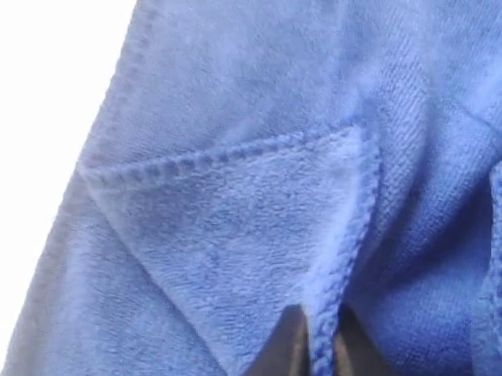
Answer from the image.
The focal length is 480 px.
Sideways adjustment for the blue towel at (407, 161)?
23 mm right or so.
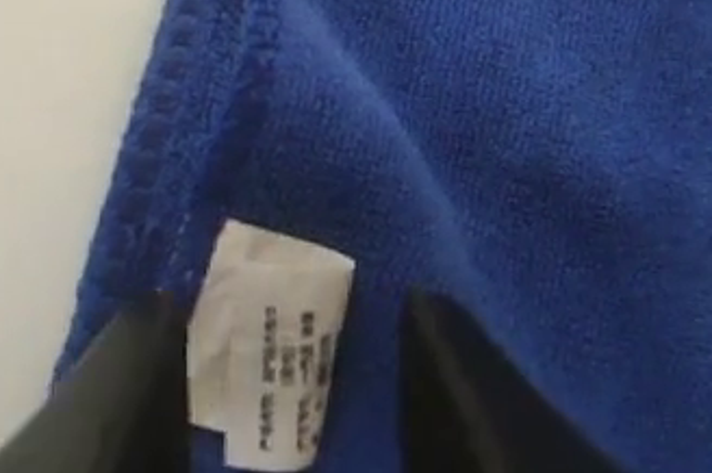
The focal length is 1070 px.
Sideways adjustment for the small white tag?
2 mm left or so.
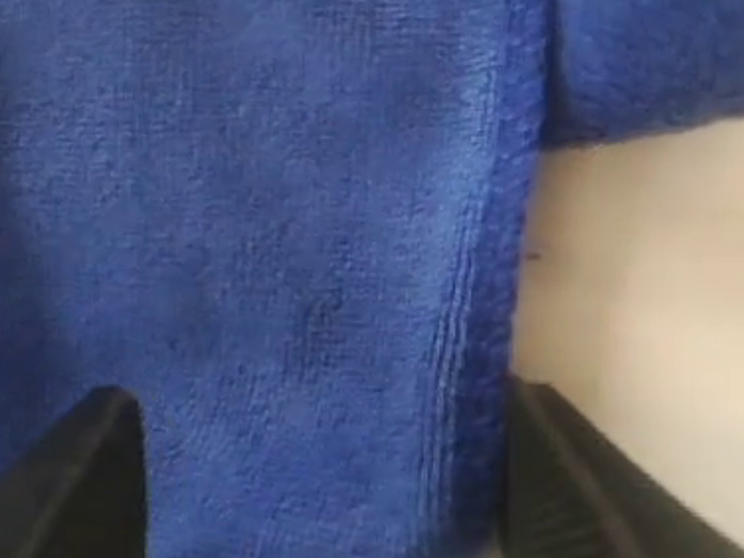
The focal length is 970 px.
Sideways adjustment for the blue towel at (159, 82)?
22 mm left or so.
